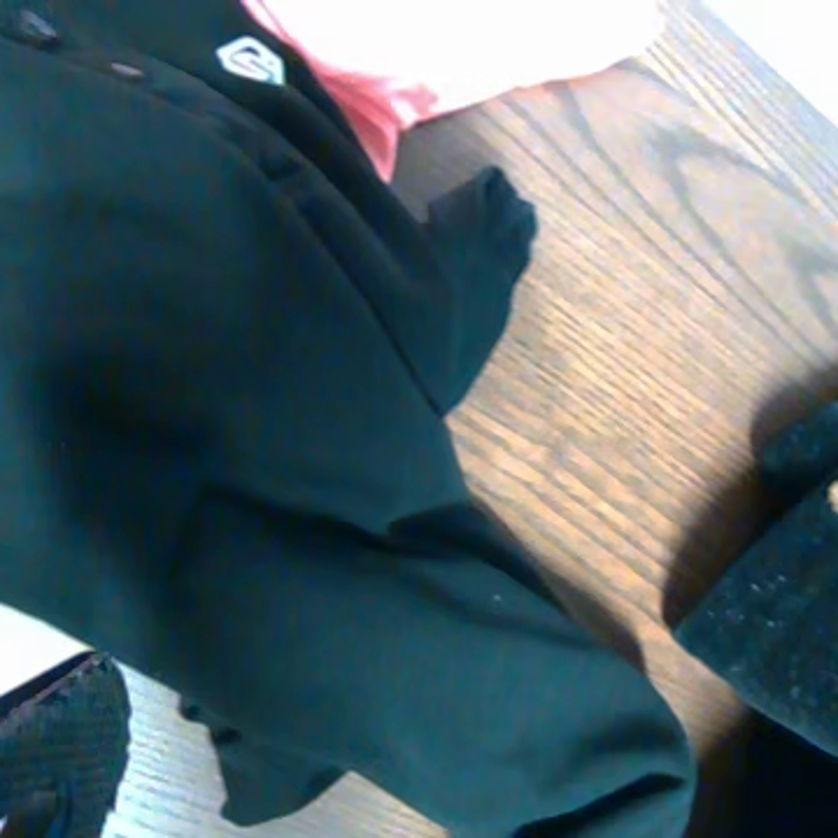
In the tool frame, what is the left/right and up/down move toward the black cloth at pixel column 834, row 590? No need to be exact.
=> right: 0.18 m and down: 0.17 m
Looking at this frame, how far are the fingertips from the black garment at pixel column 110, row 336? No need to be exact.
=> roughly 0.15 m
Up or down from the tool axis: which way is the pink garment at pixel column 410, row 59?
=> up
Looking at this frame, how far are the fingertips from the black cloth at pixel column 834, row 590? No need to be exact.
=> roughly 0.33 m
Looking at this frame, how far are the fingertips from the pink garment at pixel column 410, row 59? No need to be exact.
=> roughly 0.30 m
